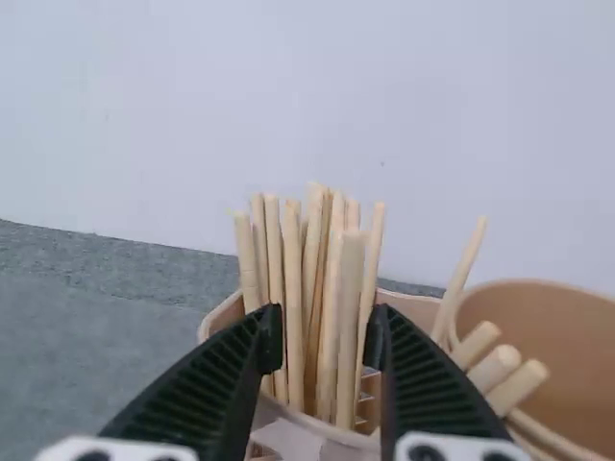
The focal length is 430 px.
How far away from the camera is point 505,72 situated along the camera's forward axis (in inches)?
16.27

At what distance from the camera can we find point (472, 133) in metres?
0.44

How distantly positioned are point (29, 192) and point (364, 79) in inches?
14.50

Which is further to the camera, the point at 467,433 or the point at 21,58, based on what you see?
the point at 21,58

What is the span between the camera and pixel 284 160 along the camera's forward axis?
451 millimetres

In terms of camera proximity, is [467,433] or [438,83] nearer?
[467,433]

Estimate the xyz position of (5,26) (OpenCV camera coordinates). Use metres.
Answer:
(-0.284, -0.187, 0.390)

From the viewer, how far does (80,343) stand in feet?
1.03

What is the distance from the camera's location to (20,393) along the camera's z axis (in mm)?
272

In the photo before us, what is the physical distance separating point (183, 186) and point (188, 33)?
0.15 meters

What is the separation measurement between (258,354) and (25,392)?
0.799 feet

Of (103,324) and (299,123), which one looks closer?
(103,324)

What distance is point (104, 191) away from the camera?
46.2 centimetres

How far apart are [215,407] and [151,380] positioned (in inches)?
9.40

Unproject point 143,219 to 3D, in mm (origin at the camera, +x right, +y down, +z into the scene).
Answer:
(-190, -13, 475)

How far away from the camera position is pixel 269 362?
0.12 m

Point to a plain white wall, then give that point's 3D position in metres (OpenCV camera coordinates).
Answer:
(288, 96), at (-0.027, -0.131, 0.422)

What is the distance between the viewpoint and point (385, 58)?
1.332ft
